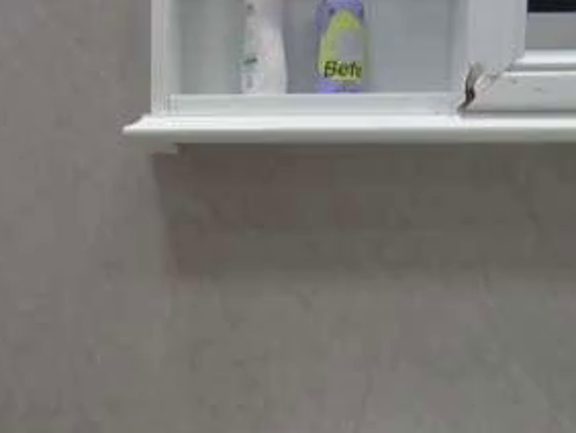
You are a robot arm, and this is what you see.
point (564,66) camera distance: 72.8 cm
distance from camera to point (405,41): 84.7 cm
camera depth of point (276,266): 84.2 cm
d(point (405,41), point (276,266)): 25.7 cm
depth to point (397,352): 83.5 cm
